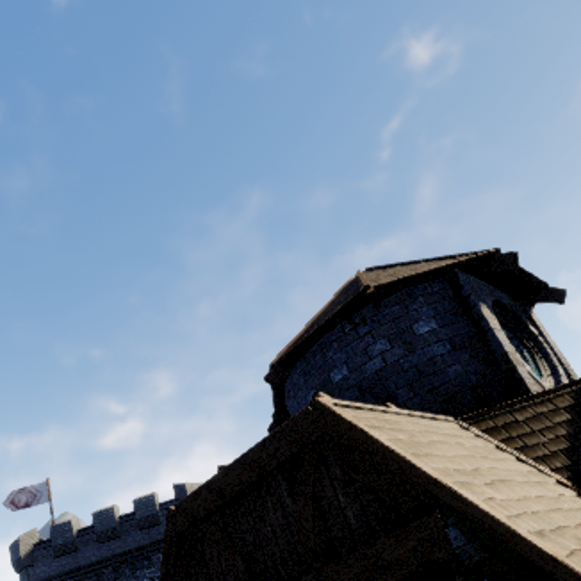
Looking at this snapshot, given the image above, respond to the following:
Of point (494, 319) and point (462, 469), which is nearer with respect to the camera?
point (462, 469)

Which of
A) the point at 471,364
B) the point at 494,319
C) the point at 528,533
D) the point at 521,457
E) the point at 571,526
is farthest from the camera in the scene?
the point at 494,319

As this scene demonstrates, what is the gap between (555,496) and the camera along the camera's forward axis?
20.5ft

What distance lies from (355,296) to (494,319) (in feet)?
7.88

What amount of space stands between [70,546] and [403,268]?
28.7m

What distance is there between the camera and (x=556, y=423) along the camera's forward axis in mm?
8035

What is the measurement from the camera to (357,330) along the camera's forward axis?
10253mm

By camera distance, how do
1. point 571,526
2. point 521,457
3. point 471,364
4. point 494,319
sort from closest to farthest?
point 571,526, point 521,457, point 471,364, point 494,319

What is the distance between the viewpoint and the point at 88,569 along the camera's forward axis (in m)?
30.5

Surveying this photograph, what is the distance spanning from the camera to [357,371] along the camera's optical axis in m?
9.97

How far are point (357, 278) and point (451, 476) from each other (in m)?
7.83

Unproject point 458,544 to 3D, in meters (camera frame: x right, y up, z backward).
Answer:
(1.43, -2.19, -4.69)

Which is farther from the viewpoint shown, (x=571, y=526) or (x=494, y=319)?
(x=494, y=319)

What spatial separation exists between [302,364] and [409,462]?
5.86 metres

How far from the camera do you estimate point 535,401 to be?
8.47 metres

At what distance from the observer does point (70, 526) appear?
31.5 metres

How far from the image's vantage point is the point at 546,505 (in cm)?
565

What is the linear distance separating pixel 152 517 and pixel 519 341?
2697 centimetres

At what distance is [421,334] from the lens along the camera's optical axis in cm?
978

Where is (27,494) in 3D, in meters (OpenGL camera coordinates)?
(-17.04, -13.36, -34.64)

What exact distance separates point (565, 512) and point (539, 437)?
2.14 metres

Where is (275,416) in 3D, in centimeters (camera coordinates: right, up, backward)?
(-36, -299, -1290)
